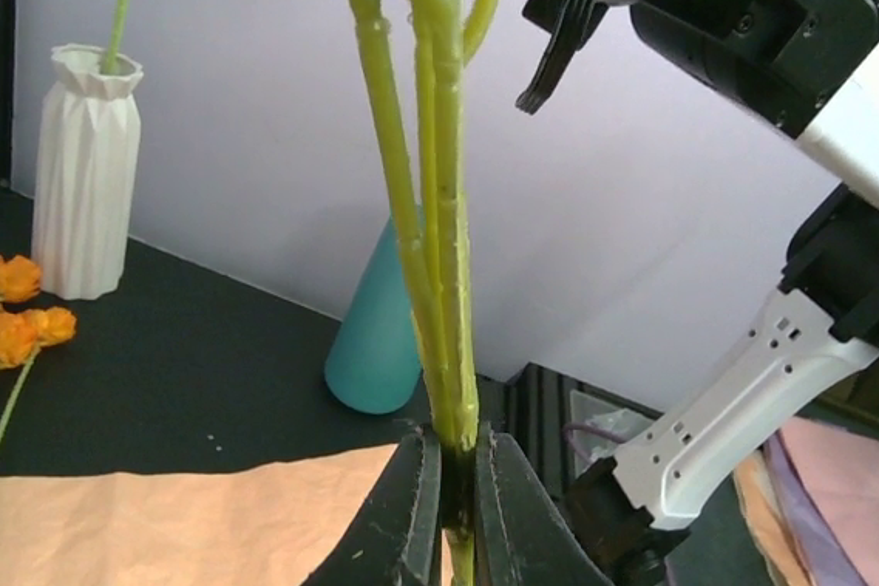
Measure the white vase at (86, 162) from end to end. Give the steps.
True size ≈ 24.7 cm
Endpoints: (70, 299), (100, 47)
Size in pixels = sqrt((100 - 70)^2 + (299 - 47)^2) = 254 px
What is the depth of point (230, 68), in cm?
67.3
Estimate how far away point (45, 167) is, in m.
0.537
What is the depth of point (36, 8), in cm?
66.7
